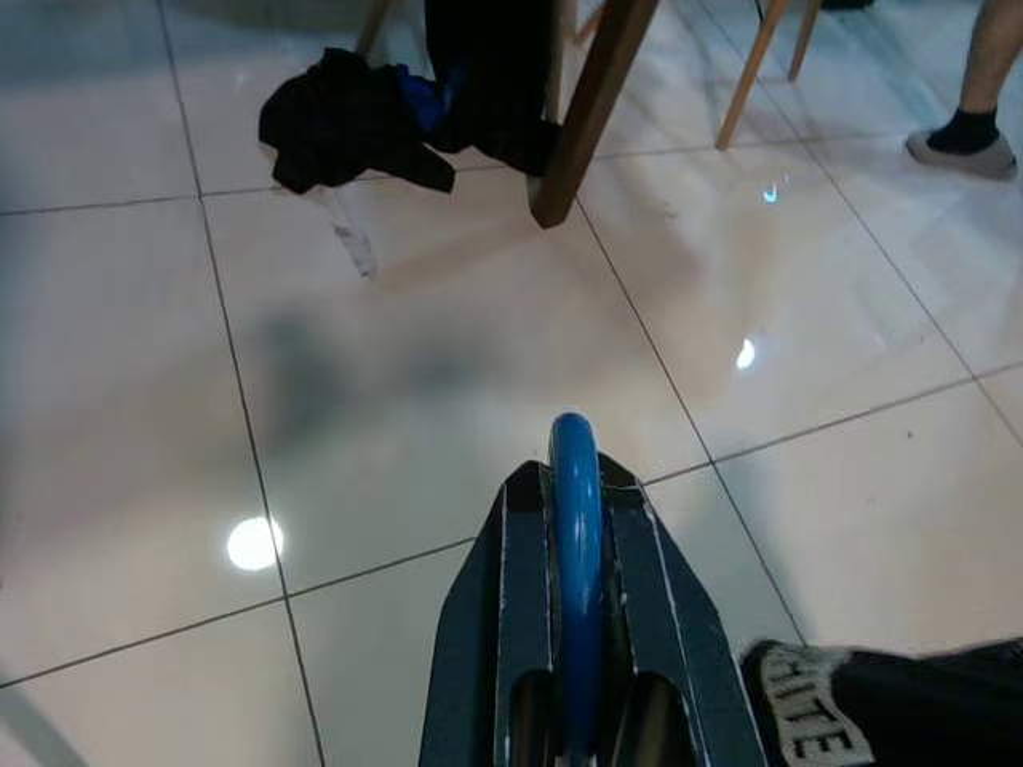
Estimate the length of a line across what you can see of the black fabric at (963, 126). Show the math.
Physical size ~ 8.3 cm
Endpoints: (963, 111), (963, 154)
Size in the image = 154 - 111 = 43 px
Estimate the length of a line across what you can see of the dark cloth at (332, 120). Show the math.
Physical size ~ 23.2 cm
Endpoints: (259, 121), (414, 119)
Size in the image = sqrt((414 - 259)**2 + (121 - 119)**2) = 155 px
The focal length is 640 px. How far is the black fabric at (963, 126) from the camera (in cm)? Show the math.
Distance = focal length * physical size / size in the image = 640 * 8.3 / 43 = 123.5 cm
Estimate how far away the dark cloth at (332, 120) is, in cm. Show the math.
Distance = focal length * physical size / size in the image = 640 * 23.2 / 155 = 95.8 cm
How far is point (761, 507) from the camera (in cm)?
87.6
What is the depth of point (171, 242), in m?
0.869
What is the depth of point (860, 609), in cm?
83.4
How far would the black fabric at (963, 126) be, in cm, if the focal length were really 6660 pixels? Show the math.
Distance = focal length * physical size / size in the image = 6660 * 8.3 / 43 = 1285.5 cm
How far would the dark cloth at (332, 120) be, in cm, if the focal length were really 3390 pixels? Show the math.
Distance = focal length * physical size / size in the image = 3390 * 23.2 / 155 = 507.4 cm
